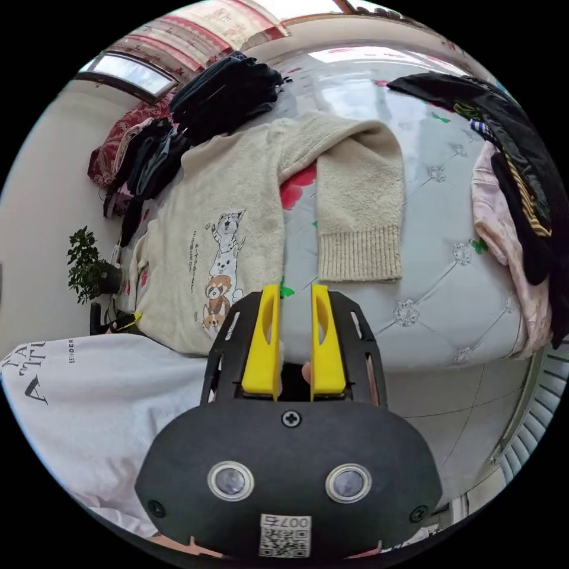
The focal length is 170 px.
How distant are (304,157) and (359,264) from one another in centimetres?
26.2

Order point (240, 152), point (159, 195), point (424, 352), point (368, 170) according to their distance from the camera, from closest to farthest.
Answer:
point (424, 352)
point (368, 170)
point (240, 152)
point (159, 195)

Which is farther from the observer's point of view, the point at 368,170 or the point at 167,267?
the point at 167,267

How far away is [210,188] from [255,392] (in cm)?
58.8

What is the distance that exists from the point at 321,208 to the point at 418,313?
23.4 centimetres

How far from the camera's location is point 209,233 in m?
0.415

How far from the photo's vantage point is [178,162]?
69.8 centimetres

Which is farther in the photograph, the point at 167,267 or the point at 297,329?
the point at 167,267

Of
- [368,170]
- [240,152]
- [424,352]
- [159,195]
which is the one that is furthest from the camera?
[159,195]

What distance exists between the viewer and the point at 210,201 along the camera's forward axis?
0.439 metres

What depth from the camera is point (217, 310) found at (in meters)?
0.344

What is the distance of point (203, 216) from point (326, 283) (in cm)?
42.1

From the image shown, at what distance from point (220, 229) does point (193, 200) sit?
0.259 meters

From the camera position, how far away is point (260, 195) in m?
0.332

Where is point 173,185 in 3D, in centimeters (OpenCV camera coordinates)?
(-60.3, -57.6, 69.8)

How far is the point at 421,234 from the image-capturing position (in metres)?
0.197

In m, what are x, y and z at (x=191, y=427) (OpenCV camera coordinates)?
(-0.031, 0.047, 0.039)

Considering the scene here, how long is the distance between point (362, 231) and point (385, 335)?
0.164 metres

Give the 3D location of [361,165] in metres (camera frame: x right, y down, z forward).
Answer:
(0.152, -0.237, 0.246)

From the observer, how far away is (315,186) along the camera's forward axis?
0.295 m

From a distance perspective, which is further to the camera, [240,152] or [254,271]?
[240,152]

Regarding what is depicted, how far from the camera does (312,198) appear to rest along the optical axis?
0.967 feet

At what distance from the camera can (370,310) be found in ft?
0.732
